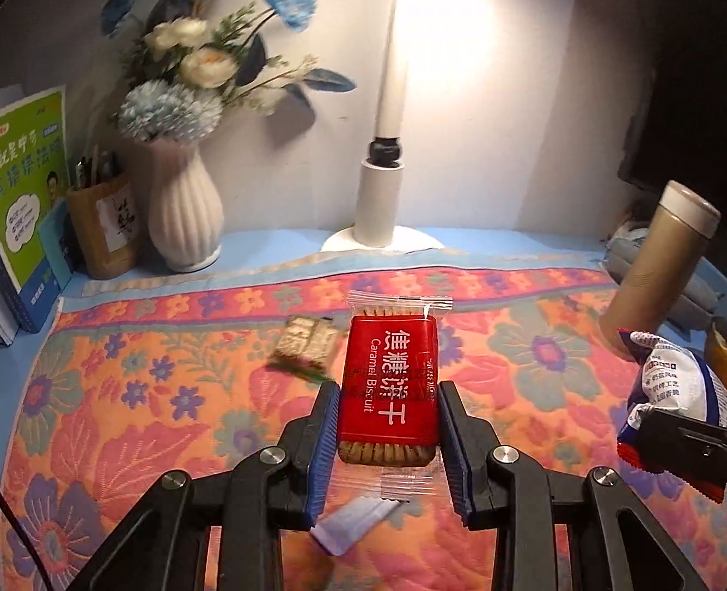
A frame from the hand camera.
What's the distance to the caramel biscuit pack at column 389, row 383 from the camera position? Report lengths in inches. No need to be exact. 5 inches
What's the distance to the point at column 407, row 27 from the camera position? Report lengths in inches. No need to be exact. 10 inches
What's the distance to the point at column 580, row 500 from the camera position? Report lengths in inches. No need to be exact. 2 inches
